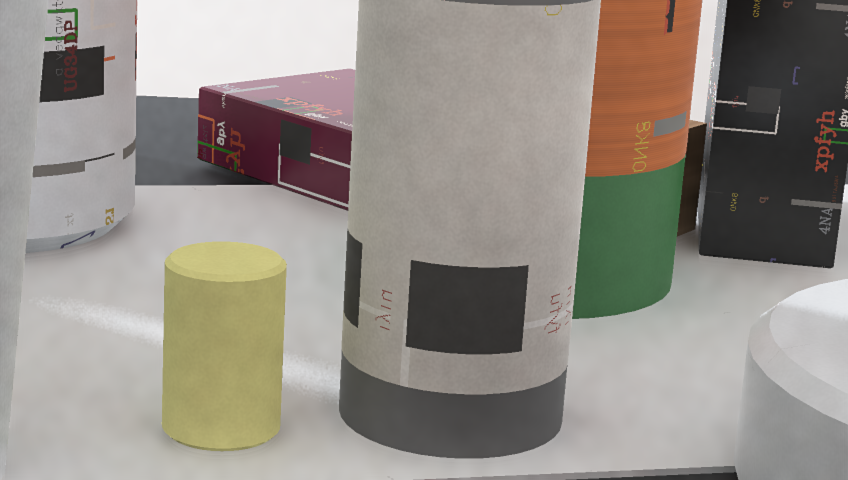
Question: please estimate depth for the cylinder at <223, 345>
Answer: Roughly 14.0 in.

Question: How far back is the surface at <683, 243> relative to the surface at <556, 72>, as seen by the camera?
Answer: Around 7.5 in deeper.

Question: Compare the depth of the surface at <144, 72> and the surface at <206, 330>. Which is farther?
Answer: I think the surface at <144, 72>.

Question: The surface at <423, 400> vs the surface at <704, 31>: is the first one nearer the camera?
Answer: yes

Question: Looking at this photo, what's the depth of the surface at <562, 49>?
Answer: Roughly 13.8 in from the viewpoint.

Question: If you stretched a string from the cylinder at <223, 345> straight to the surface at <683, 243>, how long would it be?
Answer: My estimate is 8.8 in.

Question: how far is the surface at <562, 49> from the surface at <556, 72> in real life
Answer: approx 0.2 in

